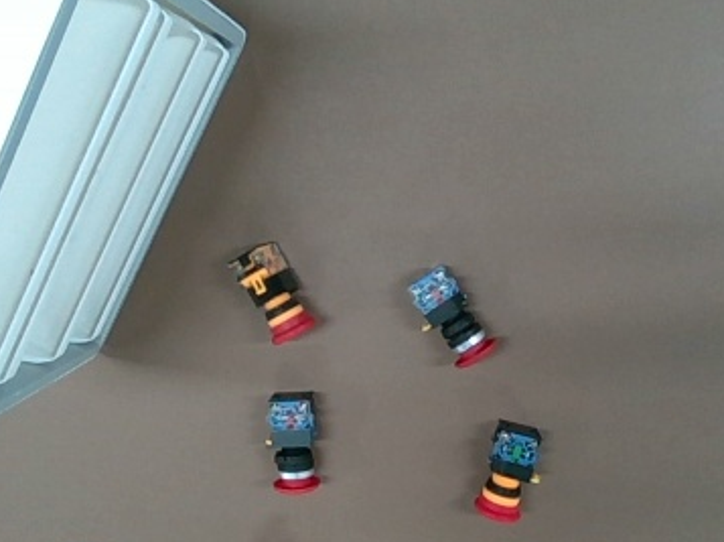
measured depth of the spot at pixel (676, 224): 61 centimetres.
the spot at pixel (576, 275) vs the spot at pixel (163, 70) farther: The spot at pixel (576, 275).
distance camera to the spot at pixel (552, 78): 60 centimetres.
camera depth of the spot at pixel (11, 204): 37 centimetres.
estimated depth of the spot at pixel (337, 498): 65 centimetres.
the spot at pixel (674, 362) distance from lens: 62 centimetres.
